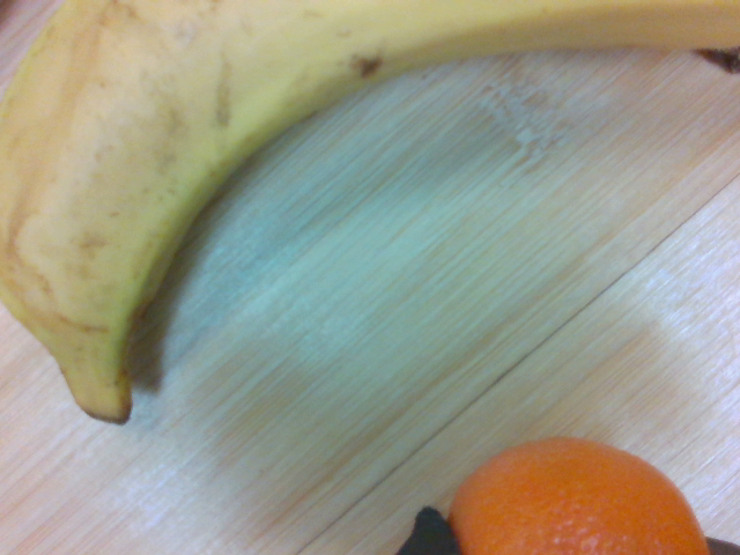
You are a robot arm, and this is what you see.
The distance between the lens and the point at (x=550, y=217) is 15.3 centimetres.
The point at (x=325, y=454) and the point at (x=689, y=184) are 9.9 centimetres apart.
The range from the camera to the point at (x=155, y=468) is 14.9 centimetres.
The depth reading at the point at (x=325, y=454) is 15.0 centimetres.
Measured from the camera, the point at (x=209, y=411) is 15.0 centimetres away.
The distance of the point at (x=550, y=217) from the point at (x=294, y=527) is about 8.6 centimetres.
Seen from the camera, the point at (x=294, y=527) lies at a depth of 15.0 centimetres.
